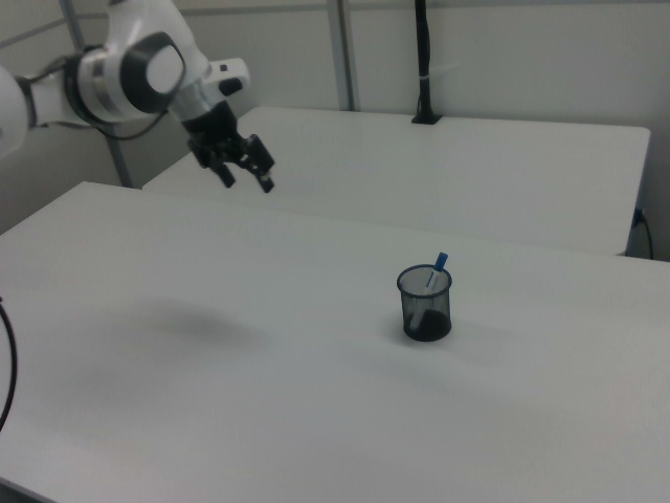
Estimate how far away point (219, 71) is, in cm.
90.8
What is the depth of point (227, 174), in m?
1.071
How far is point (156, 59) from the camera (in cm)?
79.6
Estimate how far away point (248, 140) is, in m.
0.950
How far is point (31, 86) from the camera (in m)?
0.779
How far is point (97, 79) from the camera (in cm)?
79.0
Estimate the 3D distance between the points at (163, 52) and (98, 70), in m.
0.083
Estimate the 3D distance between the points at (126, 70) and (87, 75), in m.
0.060
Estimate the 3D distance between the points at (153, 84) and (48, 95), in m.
0.136
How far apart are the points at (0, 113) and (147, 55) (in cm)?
22.9
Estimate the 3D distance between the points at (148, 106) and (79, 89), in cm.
9.2
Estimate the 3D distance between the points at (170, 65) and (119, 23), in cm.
7.8
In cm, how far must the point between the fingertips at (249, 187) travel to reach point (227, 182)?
4.4
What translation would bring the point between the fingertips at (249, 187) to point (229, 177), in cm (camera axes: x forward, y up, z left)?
2.0, 1.8, 3.6
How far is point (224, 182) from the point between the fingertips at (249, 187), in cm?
4.6
